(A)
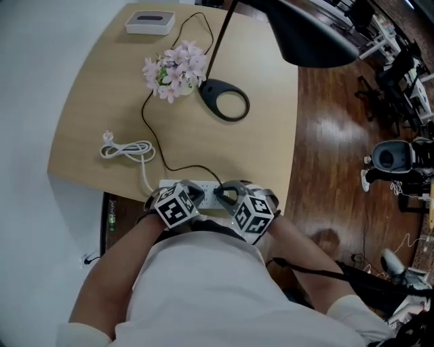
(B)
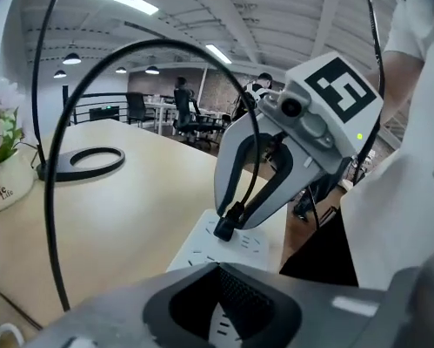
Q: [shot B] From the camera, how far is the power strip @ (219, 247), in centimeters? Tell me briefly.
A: About 12.1 cm from the camera.
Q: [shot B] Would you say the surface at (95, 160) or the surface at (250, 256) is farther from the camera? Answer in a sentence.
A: The surface at (95, 160) is the more distant one.
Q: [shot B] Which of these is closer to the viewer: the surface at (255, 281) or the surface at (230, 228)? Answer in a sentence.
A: That's the surface at (255, 281).
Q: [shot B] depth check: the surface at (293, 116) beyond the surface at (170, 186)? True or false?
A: False.
